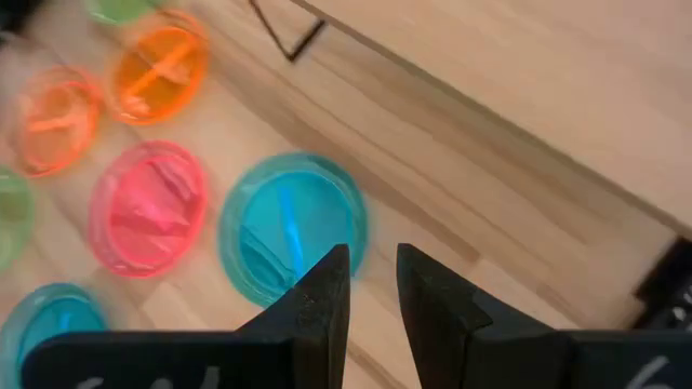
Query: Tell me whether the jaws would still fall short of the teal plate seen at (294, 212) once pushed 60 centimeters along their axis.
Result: no
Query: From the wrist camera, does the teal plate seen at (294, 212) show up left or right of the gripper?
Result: left
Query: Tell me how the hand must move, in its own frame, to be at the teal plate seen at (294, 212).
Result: left by 6.1 centimeters, down by 8.5 centimeters, forward by 23.6 centimeters
